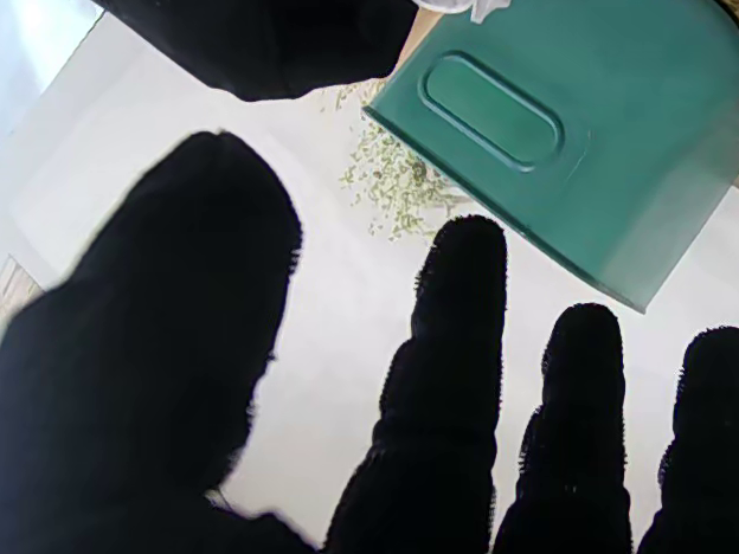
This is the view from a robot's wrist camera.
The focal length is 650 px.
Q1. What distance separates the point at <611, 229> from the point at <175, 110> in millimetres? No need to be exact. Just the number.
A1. 853

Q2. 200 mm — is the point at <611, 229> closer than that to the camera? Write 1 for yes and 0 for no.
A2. 0

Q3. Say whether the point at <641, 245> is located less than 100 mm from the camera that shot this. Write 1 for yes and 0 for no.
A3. 0

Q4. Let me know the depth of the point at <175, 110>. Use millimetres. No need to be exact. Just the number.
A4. 1023

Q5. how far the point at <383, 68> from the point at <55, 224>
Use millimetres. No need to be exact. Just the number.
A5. 921

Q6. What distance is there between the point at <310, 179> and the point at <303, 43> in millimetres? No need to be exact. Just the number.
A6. 606

